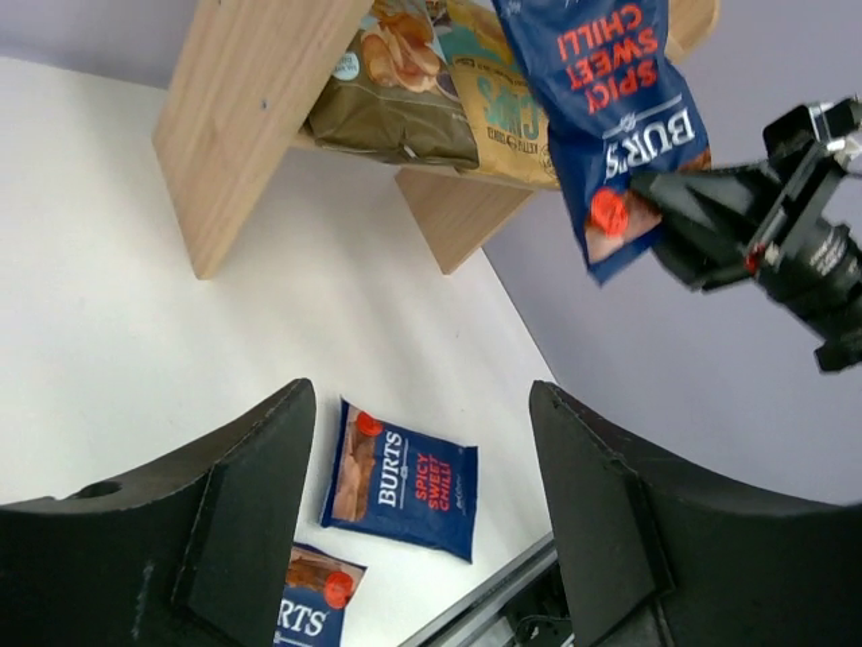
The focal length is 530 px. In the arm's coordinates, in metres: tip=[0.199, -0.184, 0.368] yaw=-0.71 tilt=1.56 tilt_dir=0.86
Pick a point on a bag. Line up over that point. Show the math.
Bag: pixel (402, 484)
Spot straight below the gripper: (130, 613)
Error right in the picture ~ 0.212 m
Error up in the picture ~ 0.145 m
Picture right, in the arm's axes = (cos(yaw), sin(yaw)) = (cos(-0.71), sin(-0.71)) = (0.758, -0.652)
Picture up, in the arm's axes = (-sin(yaw), cos(yaw)) = (0.652, 0.758)
Move = error right * picture right + error up * picture up = 0.212 * (0.758, -0.652) + 0.145 * (0.652, 0.758) = (0.255, -0.028) m
Target = tip + move = (0.199, -0.184) + (0.255, -0.028) = (0.454, -0.212) m
Distance to move = sqrt(0.255**2 + (-0.028)**2) = 0.257 m
Lined up already (within 0.02 m)? 0.257 >= 0.02, so no
